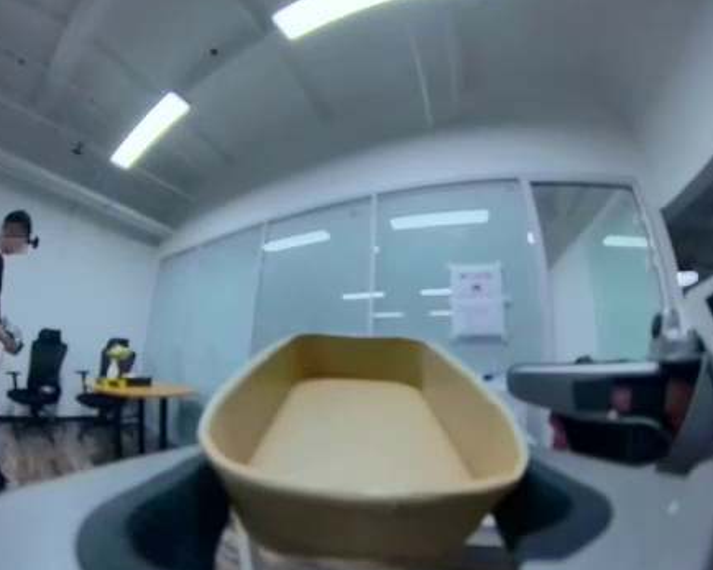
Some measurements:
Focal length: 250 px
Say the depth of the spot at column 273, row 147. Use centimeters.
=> 263.0 centimeters
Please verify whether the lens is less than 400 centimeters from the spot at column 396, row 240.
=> yes
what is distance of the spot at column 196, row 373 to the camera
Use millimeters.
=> 2065 millimeters
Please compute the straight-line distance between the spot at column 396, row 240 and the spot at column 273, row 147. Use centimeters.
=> 197.6 centimeters
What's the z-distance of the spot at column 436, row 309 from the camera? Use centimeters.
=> 146.0 centimeters
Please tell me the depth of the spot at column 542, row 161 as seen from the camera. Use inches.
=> 59.4 inches
